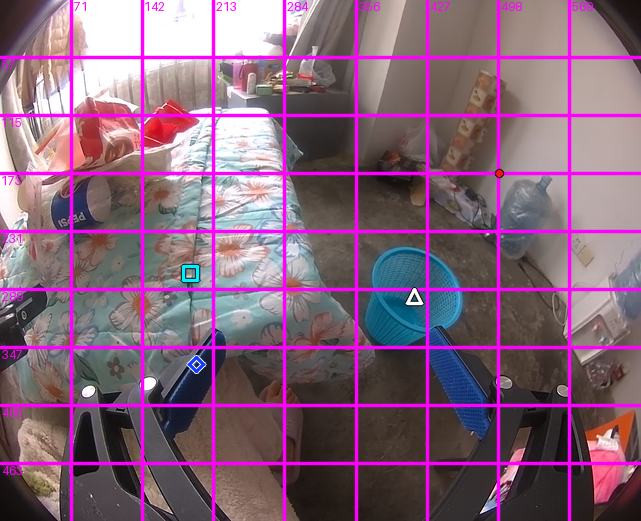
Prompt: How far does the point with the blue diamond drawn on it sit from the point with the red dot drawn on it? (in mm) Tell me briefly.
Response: They're about 1592 mm apart.

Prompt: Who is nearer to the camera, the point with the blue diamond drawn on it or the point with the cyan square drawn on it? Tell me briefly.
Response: The point with the blue diamond drawn on it is closest.

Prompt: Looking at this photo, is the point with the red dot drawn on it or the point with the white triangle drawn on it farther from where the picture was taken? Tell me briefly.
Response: The point with the red dot drawn on it, it's more distant.

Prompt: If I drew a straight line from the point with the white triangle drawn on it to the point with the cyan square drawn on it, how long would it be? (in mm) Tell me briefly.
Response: ~683 mm

